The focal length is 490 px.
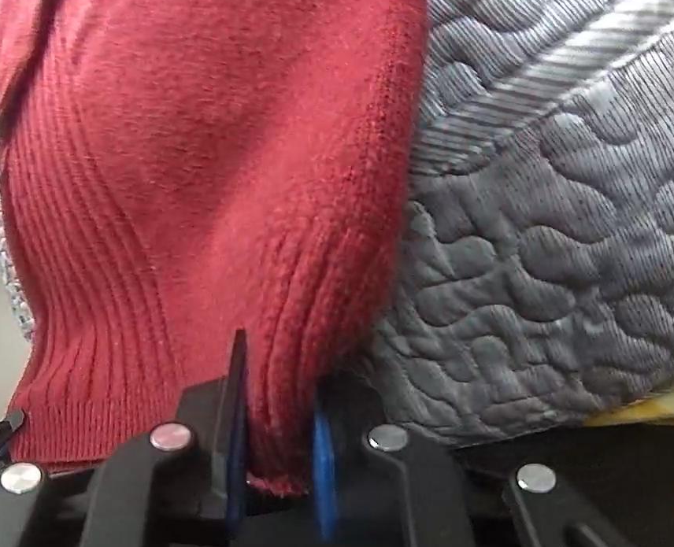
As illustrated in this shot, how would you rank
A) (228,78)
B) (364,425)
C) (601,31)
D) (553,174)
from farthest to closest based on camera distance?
(228,78), (553,174), (601,31), (364,425)

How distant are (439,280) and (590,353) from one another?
0.07 m

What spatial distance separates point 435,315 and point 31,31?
40.2 cm

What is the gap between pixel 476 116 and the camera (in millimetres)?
154

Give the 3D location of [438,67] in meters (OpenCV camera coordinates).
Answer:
(0.037, -0.071, 0.157)

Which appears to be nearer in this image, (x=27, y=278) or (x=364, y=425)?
(x=364, y=425)

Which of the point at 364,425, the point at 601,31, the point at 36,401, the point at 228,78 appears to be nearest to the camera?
the point at 364,425

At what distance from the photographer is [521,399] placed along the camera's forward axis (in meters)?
0.20

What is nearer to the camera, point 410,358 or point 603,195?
point 603,195

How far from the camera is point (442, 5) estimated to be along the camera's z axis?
0.14m

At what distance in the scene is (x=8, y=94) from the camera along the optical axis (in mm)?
374

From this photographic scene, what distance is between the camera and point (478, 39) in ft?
0.47

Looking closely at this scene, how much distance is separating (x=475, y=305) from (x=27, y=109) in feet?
1.30

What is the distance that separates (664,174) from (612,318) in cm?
5.9

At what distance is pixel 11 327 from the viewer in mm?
2054

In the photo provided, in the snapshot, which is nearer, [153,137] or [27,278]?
[153,137]

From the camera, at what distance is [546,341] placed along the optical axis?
180 mm

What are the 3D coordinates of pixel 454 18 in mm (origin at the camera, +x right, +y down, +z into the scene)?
(42, -85, 145)

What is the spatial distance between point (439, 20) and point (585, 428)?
0.20 metres

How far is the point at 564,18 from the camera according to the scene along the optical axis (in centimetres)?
12.1

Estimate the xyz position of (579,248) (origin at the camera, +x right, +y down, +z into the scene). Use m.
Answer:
(0.083, -0.007, 0.150)

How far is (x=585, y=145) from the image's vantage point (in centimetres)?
13.4

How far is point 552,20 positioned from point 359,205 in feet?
0.28
